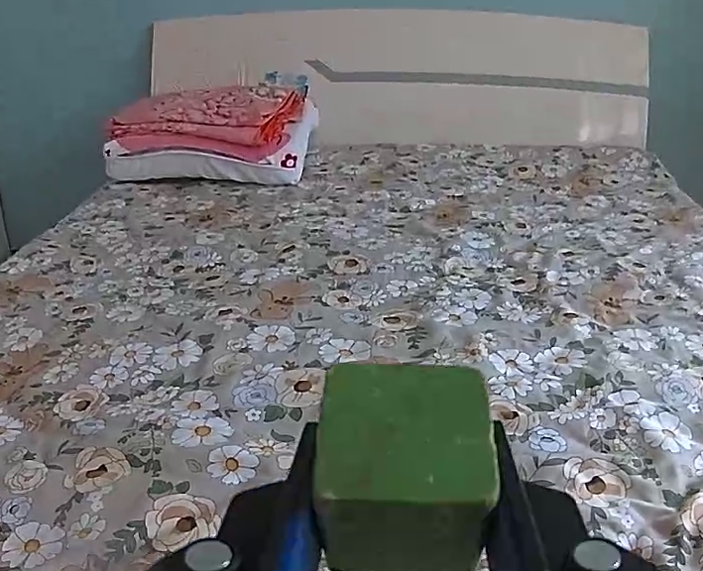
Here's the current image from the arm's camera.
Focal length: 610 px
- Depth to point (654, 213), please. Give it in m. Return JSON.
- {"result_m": 1.461}
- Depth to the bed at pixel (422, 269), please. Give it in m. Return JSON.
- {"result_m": 1.198}
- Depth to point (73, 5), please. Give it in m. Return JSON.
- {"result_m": 2.032}
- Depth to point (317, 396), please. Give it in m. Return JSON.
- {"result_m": 0.831}
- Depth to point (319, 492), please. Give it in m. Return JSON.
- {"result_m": 0.091}
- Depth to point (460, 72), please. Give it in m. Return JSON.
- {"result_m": 1.950}
